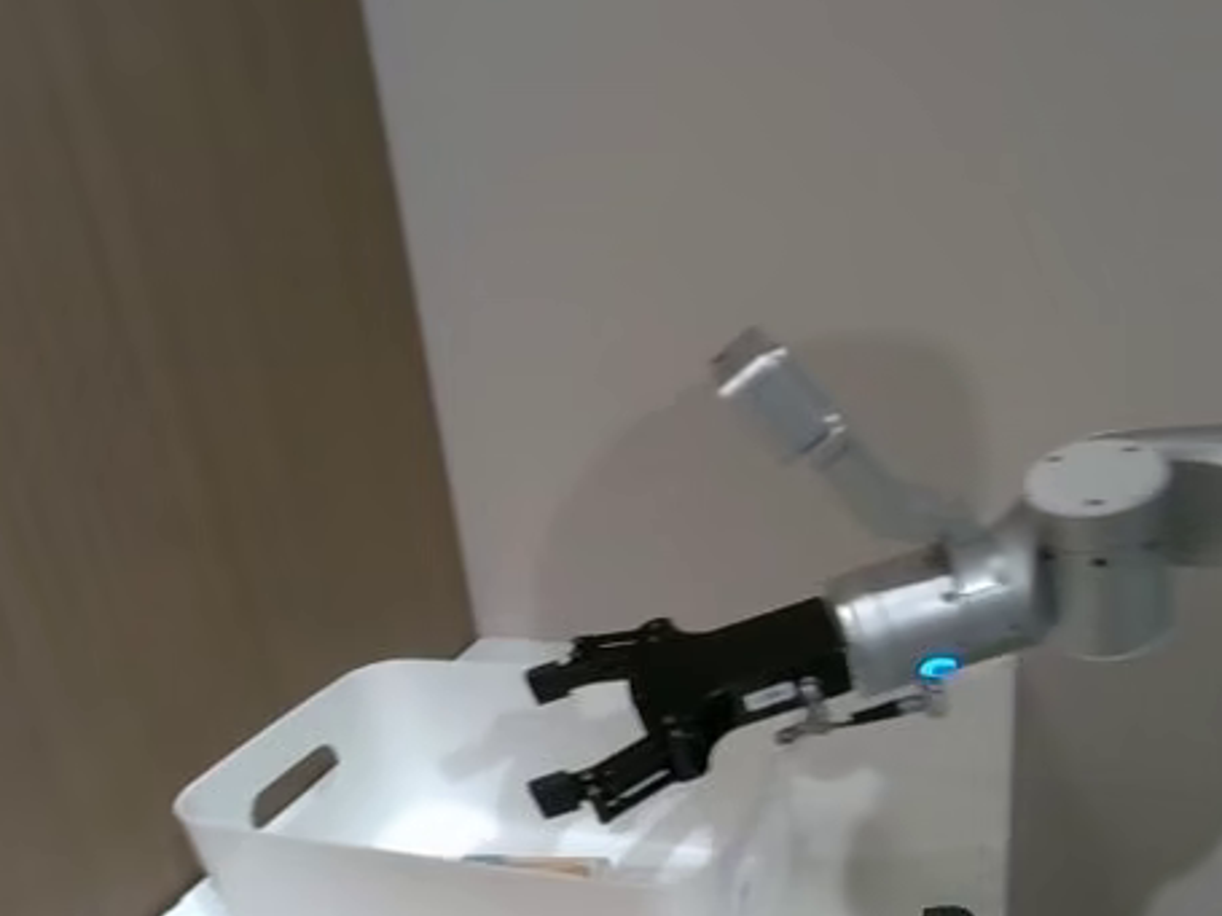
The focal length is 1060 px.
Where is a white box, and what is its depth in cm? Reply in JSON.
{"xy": [369, 866], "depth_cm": 49.0}
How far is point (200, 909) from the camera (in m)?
0.65
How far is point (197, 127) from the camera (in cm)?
65.0
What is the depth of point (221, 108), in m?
0.67
